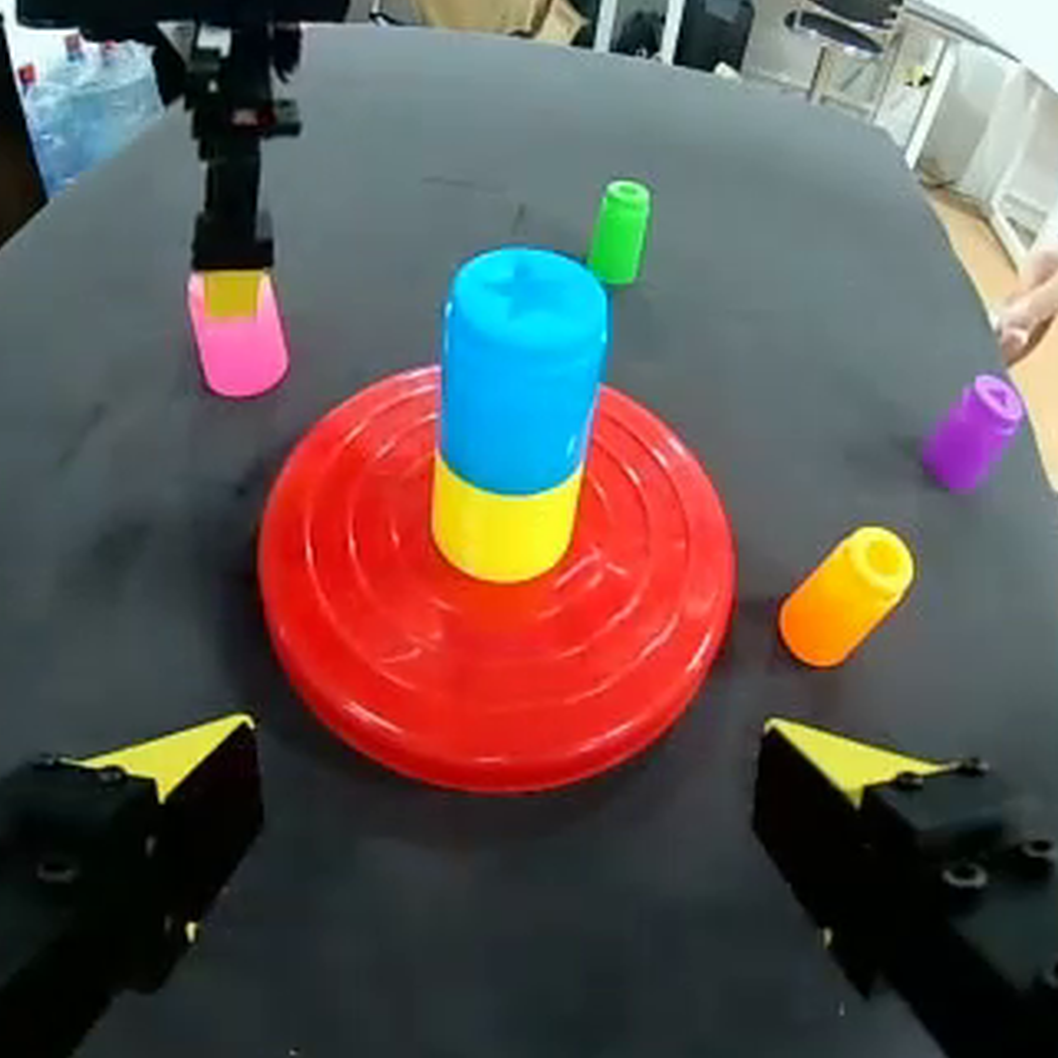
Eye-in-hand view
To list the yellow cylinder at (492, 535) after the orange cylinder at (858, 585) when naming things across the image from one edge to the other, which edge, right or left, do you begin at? Right.
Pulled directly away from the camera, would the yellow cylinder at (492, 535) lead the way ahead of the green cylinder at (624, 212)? No.
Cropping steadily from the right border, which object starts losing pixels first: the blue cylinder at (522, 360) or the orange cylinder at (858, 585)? The orange cylinder.
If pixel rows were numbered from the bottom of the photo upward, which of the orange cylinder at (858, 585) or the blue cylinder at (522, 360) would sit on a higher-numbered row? The blue cylinder.
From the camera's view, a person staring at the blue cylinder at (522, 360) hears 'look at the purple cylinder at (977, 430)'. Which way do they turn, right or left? Right.
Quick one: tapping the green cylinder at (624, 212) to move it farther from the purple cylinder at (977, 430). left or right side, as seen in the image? Right.
